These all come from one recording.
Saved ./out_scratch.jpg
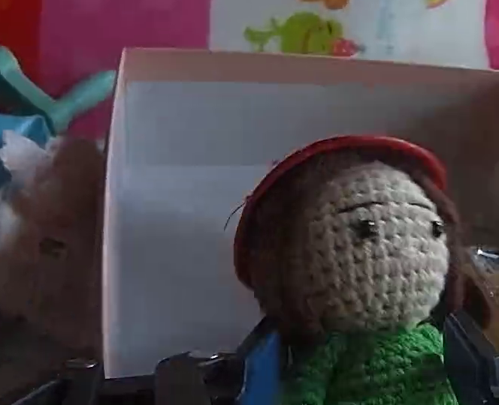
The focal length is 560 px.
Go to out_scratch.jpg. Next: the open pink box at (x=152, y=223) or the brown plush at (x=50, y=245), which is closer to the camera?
The brown plush, by the look of it.

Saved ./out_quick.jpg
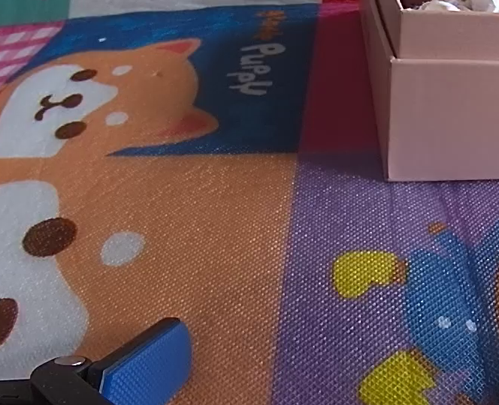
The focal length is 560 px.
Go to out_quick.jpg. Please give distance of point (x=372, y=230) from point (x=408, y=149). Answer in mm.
Around 34 mm, point to point.

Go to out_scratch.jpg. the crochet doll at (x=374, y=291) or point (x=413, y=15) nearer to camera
The crochet doll at (x=374, y=291).

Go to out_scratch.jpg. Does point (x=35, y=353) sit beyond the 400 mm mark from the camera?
No

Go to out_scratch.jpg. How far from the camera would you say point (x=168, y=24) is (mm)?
It's 312 mm away.

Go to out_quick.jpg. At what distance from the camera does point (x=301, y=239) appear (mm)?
Estimated at 192 mm.

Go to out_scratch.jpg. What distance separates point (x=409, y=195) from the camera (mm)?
It's 134 mm away.

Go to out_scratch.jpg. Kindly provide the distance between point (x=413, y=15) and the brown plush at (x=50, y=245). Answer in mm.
About 278 mm apart.

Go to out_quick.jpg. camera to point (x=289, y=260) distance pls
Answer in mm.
About 186 mm.

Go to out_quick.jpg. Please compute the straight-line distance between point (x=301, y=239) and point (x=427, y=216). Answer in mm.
Roughly 46 mm.

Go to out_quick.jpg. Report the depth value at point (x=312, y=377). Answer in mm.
Maybe 148 mm.

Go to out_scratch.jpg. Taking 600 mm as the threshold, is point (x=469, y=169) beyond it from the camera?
No

